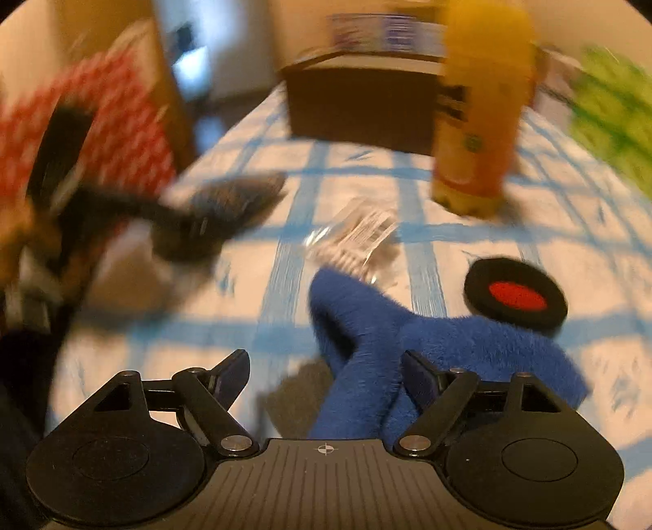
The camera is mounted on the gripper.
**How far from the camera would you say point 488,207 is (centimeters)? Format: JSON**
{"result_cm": 27.1}

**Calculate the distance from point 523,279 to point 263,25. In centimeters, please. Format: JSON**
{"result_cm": 302.4}

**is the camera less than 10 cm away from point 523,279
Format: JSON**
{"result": false}

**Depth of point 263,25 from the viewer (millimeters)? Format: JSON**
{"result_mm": 1998}

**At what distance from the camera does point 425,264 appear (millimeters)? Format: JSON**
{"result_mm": 237}

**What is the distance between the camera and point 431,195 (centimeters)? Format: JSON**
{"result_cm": 30.6}

